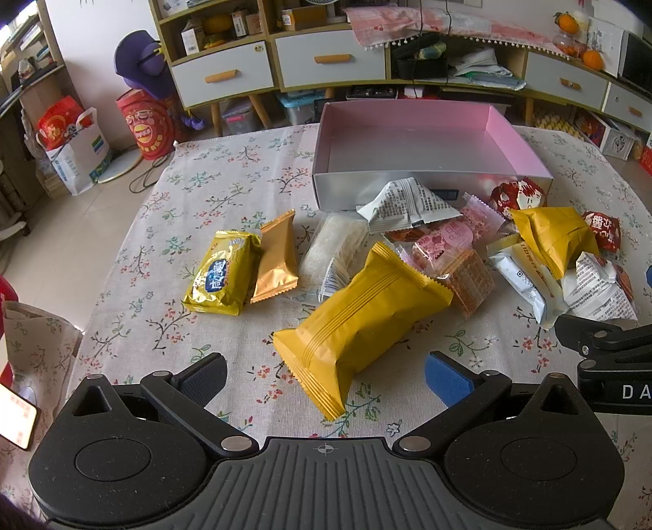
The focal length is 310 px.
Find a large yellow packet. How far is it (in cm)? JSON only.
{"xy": [359, 322], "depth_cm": 18.0}
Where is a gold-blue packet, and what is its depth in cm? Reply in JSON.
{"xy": [222, 277], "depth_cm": 24.2}
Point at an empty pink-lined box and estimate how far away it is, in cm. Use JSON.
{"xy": [505, 135], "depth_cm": 31.9}
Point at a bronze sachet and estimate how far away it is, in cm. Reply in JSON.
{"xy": [277, 257], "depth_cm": 24.8}
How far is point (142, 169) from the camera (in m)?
1.12
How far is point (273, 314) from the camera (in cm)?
24.3
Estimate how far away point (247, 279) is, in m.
0.26
